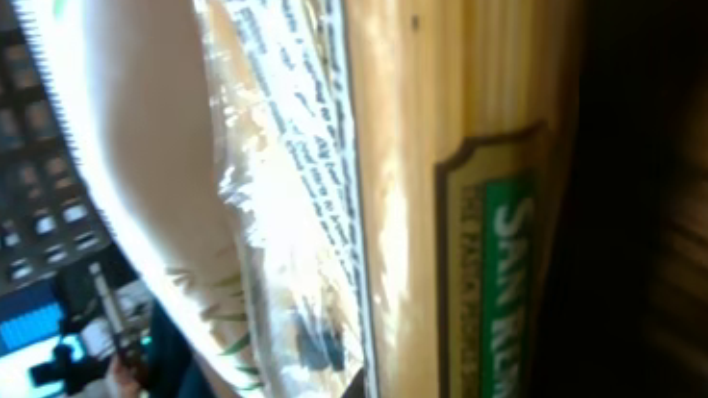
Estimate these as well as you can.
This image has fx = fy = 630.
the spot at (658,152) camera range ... 7.2 cm
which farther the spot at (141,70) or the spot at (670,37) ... the spot at (141,70)
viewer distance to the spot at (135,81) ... 16.7 cm
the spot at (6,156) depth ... 44.3 cm
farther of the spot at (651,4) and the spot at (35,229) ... the spot at (35,229)
